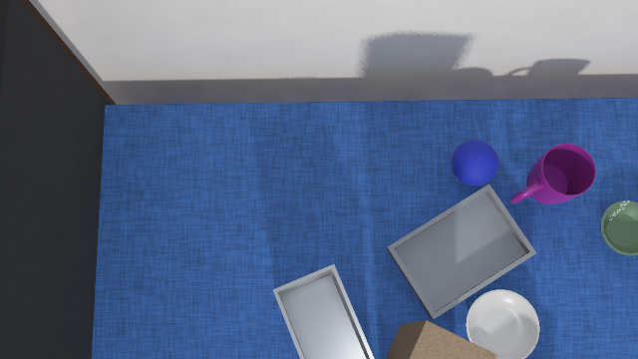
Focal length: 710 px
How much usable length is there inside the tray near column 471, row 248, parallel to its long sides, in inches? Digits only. 6
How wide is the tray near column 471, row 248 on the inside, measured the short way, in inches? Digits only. 4
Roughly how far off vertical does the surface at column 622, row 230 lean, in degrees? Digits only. 90
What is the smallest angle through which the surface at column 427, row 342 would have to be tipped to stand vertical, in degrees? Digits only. 90
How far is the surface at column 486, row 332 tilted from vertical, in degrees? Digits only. 89
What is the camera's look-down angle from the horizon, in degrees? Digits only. 77
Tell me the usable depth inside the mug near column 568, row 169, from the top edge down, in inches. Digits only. 4
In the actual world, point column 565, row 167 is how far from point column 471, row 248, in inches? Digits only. 7
